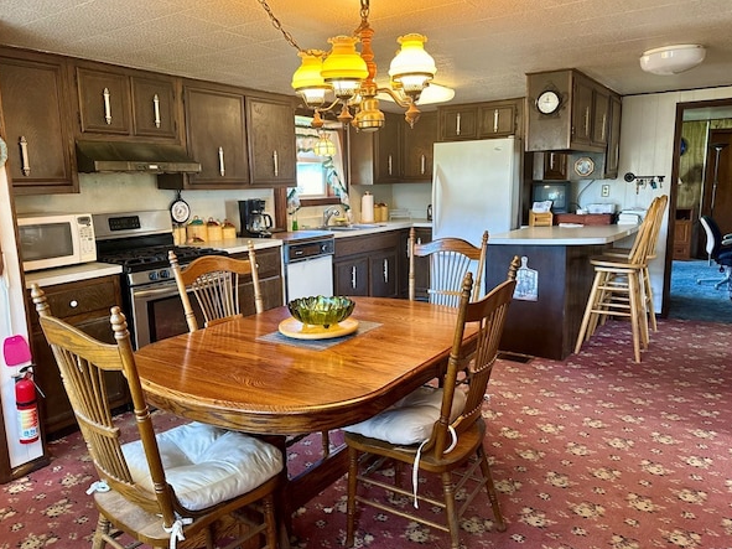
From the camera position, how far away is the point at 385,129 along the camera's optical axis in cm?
590

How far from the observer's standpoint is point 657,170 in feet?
16.8

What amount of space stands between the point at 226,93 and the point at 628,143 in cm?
377

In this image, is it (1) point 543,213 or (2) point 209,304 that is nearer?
(2) point 209,304

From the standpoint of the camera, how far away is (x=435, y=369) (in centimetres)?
185

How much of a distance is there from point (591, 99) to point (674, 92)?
1.29m

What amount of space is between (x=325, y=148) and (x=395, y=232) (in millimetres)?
1247

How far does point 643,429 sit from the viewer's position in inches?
113

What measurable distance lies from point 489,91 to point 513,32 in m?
1.85

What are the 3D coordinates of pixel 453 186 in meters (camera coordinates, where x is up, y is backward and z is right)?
(0.82, -5.09, 0.82)

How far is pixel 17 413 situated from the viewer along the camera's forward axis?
8.26ft

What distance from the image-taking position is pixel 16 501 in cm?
232

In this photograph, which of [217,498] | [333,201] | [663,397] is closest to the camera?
[217,498]

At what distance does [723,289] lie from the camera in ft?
21.0

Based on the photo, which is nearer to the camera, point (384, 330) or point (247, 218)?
point (384, 330)

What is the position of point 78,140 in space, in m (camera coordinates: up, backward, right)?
(0.77, -3.13, -1.66)

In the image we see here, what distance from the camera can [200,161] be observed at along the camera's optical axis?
3917mm

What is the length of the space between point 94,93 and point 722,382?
4.30 metres

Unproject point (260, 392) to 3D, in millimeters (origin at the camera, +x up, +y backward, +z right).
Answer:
(-330, -1517, -295)

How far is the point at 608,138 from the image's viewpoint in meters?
4.87

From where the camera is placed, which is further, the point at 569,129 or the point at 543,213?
the point at 543,213

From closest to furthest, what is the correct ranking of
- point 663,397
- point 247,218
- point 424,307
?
1. point 424,307
2. point 663,397
3. point 247,218

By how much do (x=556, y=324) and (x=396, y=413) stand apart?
2.38 meters
